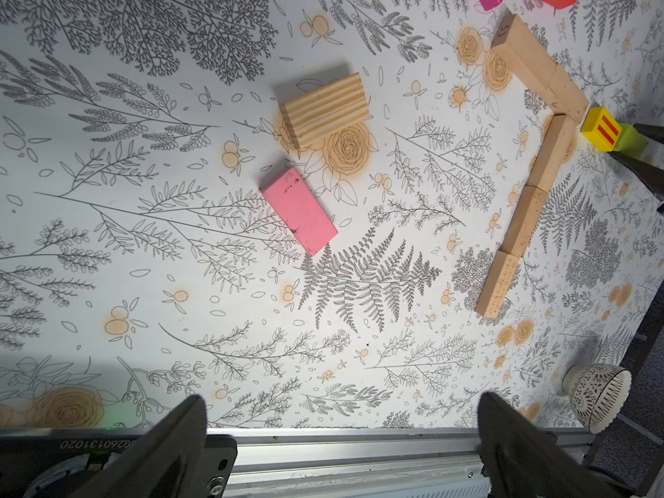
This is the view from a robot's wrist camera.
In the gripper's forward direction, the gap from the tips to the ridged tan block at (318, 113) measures 15 centimetres.
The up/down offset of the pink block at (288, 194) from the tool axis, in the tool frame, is 3 centimetres up.
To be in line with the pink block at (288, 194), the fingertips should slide 4 centimetres left.
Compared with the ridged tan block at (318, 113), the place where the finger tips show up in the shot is lower.
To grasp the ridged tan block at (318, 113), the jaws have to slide left.
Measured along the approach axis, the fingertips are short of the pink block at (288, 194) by 13 centimetres.
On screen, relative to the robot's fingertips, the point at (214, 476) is lower.
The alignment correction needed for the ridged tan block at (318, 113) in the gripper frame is 1 centimetre left and 8 centimetres up.
